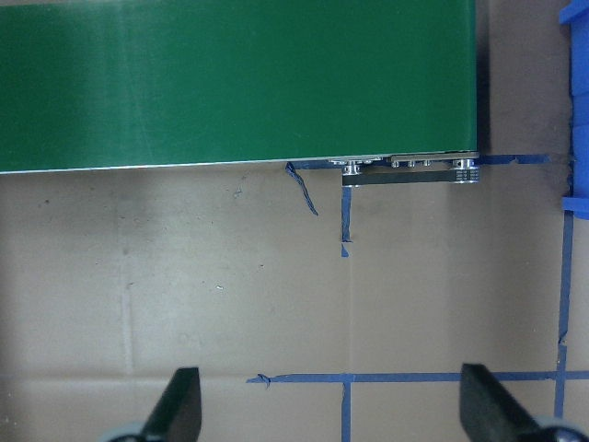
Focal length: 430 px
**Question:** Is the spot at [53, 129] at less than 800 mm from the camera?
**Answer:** yes

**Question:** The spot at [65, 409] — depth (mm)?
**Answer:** roughly 495 mm

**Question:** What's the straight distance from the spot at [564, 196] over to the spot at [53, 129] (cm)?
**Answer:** roughly 51.6 cm

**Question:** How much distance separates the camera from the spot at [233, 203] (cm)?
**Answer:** roughly 46.6 cm

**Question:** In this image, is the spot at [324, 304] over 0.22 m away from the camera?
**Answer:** yes

